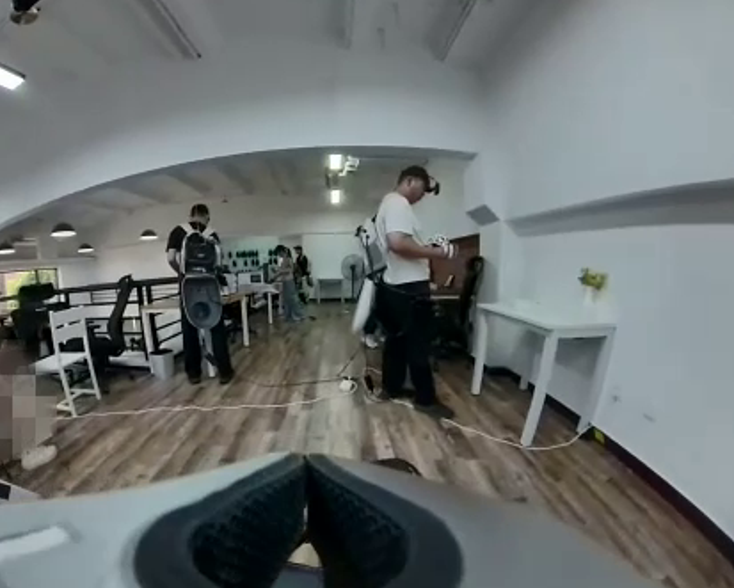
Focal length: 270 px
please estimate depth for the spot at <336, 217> Its depth is about 5815 millimeters.
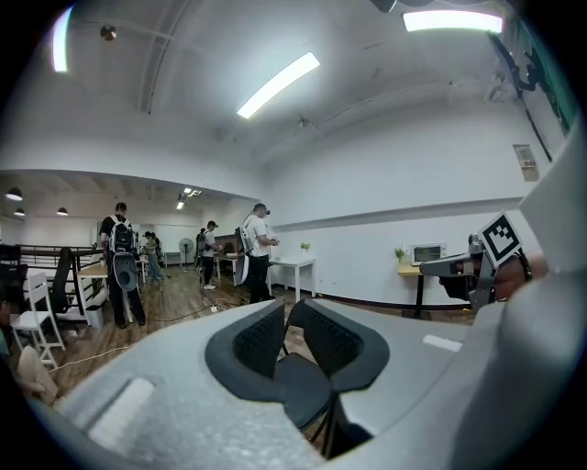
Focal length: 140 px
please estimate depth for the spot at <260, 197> Its depth is about 3377 millimeters.
